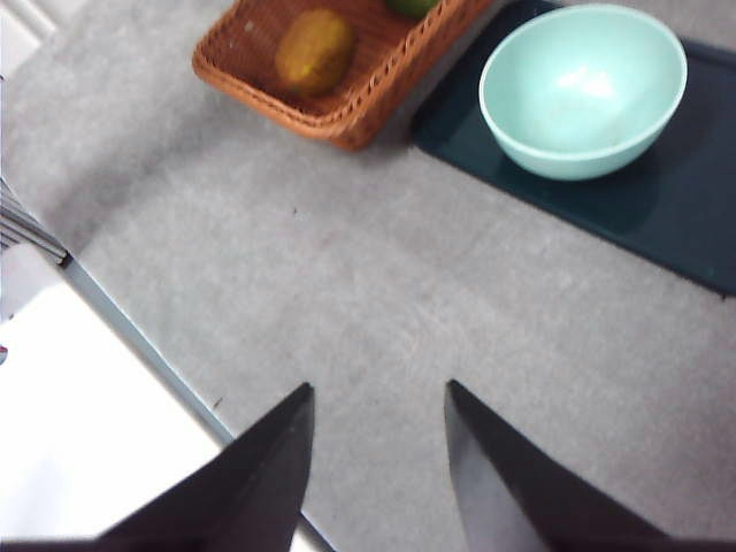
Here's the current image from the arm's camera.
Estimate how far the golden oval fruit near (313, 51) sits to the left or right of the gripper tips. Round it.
About 5cm to the left, I think.
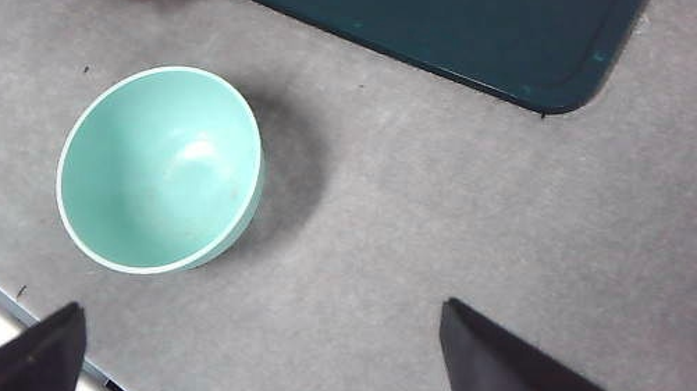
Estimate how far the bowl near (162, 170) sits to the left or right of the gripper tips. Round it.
About 6cm to the left, I think.
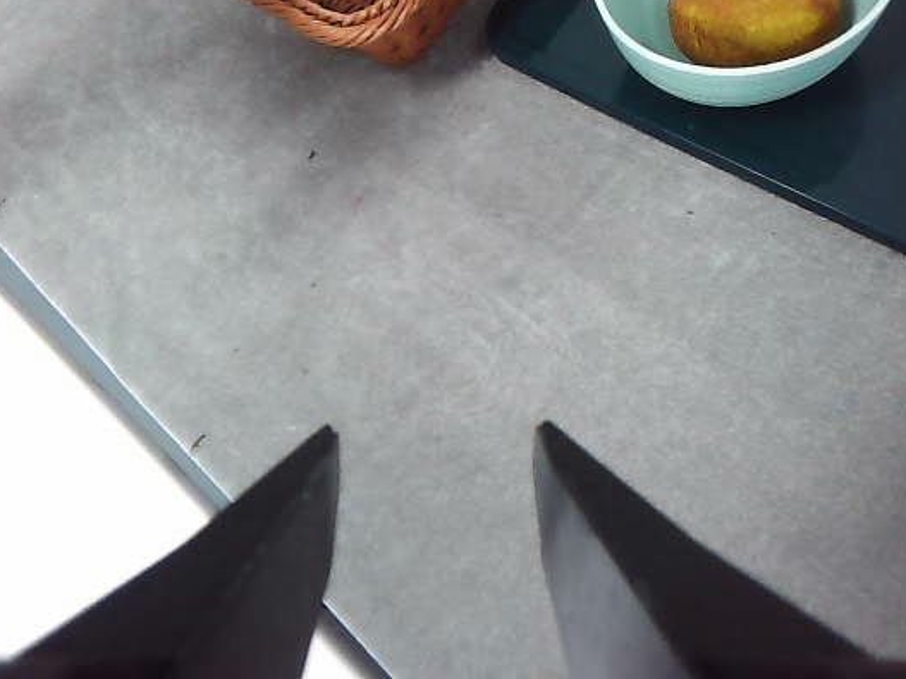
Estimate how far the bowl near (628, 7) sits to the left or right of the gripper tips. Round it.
About 9cm to the right, I think.
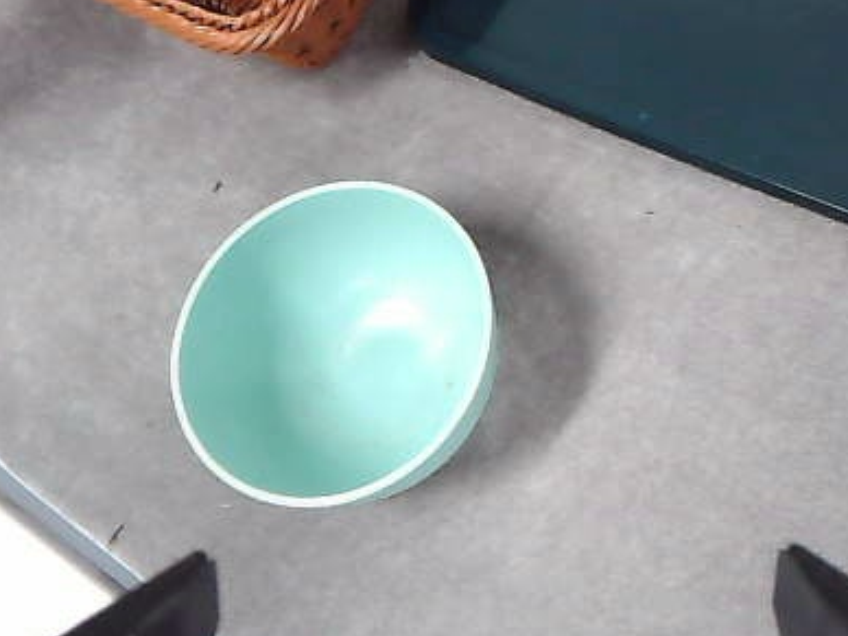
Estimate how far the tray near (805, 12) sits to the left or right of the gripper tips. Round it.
About 12cm to the right, I think.
